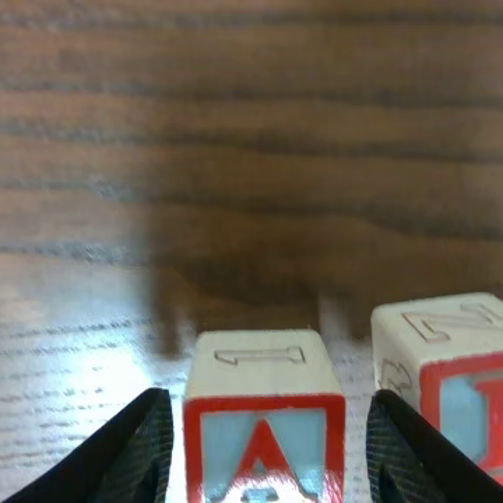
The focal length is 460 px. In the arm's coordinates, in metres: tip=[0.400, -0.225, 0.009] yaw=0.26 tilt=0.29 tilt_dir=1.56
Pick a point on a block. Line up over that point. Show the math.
Block: at (264, 396)
Where the gripper would land: (261, 412)
Error right in the picture ≈ 0.000 m
Error up in the picture ≈ 0.010 m
Picture right, in the arm's axes = (cos(yaw), sin(yaw)) = (cos(0.26), sin(0.26)) = (0.966, 0.257)
Picture up, in the arm's axes = (-sin(yaw), cos(yaw)) = (-0.257, 0.966)
Move = error right · picture right + error up · picture up = 0.000 · (0.966, 0.257) + 0.010 · (-0.257, 0.966) = (-0.003, 0.010) m
Target = tip + move = (0.400, -0.225) + (-0.003, 0.010) = (0.397, -0.215) m
Length of the move = √((-0.003)² + 0.010²) = 0.010 m
Lined up before the move (within 0.02 m)? 0.010 < 0.02, so yes
